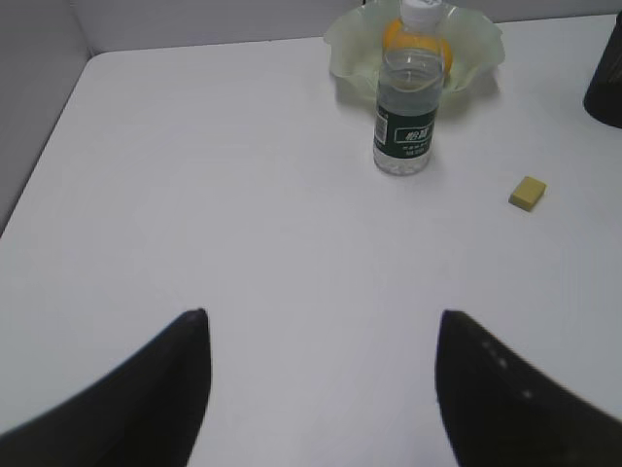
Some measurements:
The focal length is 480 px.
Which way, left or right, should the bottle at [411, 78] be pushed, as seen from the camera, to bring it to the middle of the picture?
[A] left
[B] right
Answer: A
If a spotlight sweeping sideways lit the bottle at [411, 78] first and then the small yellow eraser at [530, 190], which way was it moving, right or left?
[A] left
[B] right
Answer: B
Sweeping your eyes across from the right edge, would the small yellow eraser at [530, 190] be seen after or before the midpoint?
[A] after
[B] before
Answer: B
